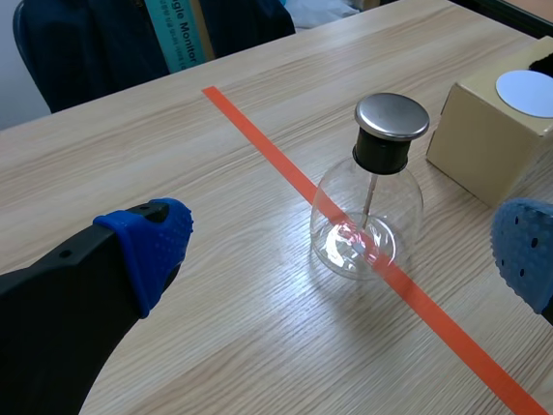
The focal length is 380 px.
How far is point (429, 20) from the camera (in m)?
0.68
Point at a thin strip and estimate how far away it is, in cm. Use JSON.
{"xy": [462, 345], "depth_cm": 30.5}
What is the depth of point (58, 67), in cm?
54.7
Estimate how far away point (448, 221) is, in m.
0.39
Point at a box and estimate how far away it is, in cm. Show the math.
Location: (486, 145)
Opposite edges: (474, 74), (545, 164)
Size in the image = √((545 − 474)² + (164 − 74)²) = 115 px
Physical size ≈ 12.0 cm
Distance from the camera = focal length × physical size / size in the image = 380 × 12.0 / 115 = 39.7 cm
